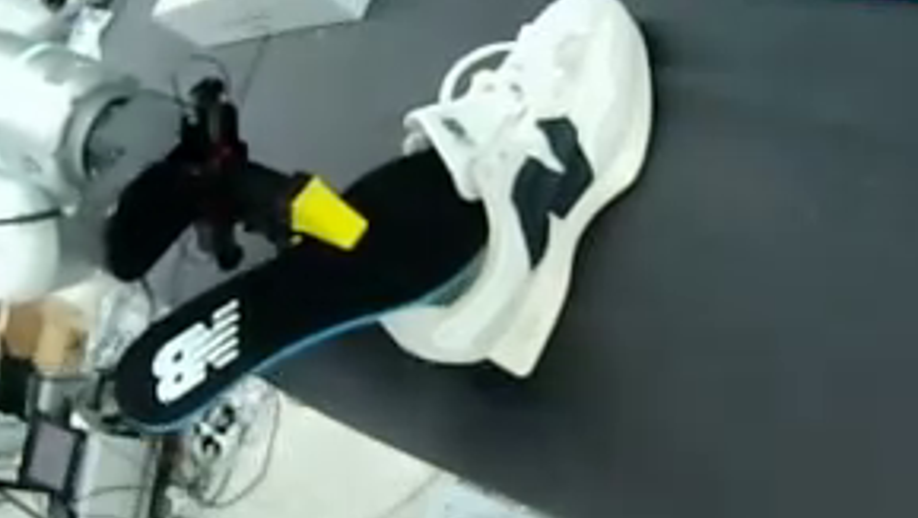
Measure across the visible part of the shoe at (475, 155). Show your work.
Real size ≈ 14.1 cm
Opposite edges: (406, 118), (594, 218)
Size in pixels = √((594 - 406)² + (218 - 118)²) = 213 px
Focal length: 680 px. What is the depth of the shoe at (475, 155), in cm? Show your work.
Distance = focal length · real size / size in pixels = 680 · 14.1 / 213 = 45.0 cm
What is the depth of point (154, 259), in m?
0.373
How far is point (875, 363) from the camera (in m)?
0.335
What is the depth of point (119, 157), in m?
0.347
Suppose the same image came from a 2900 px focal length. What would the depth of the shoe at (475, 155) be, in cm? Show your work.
Distance = focal length · real size / size in pixels = 2900 · 14.1 / 213 = 192.0 cm
